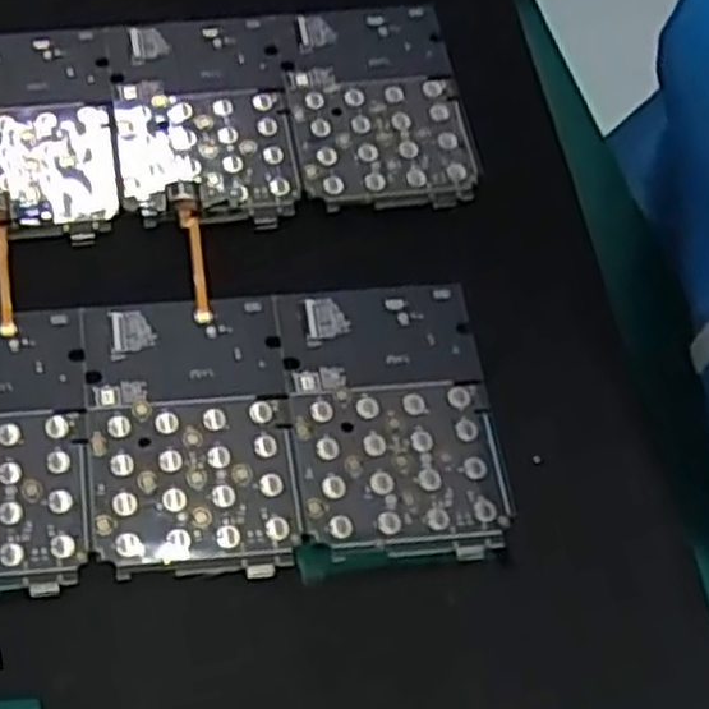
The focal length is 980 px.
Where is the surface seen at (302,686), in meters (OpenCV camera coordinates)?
(-0.014, 0.085, 0.246)

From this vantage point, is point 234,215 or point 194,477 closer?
point 194,477

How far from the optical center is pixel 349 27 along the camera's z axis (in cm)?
33.6

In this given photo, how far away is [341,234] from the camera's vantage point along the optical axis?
0.30 m

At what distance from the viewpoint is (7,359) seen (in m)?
0.26

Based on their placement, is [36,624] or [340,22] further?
[340,22]

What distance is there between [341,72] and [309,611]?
0.17 metres

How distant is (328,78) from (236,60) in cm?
3.0

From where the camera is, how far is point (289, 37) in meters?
0.33

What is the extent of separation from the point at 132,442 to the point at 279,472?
0.04 meters

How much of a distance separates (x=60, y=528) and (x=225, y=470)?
4.6 centimetres

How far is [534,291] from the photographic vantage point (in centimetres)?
31.9

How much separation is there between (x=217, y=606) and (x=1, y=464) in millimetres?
68

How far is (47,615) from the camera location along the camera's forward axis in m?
0.23

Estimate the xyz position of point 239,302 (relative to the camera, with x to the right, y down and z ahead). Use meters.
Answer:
(-0.034, -0.015, 0.283)

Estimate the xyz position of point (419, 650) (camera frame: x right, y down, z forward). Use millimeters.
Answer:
(16, 77, 254)

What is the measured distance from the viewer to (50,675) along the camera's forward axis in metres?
0.23

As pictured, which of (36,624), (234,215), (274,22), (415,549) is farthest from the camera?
(274,22)

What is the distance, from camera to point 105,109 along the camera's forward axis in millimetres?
307

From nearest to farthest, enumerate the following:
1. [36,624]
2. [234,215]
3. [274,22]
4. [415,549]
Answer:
[36,624], [415,549], [234,215], [274,22]

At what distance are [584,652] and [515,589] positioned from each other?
0.02 metres

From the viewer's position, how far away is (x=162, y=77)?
1.028 feet

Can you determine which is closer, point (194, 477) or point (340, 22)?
point (194, 477)
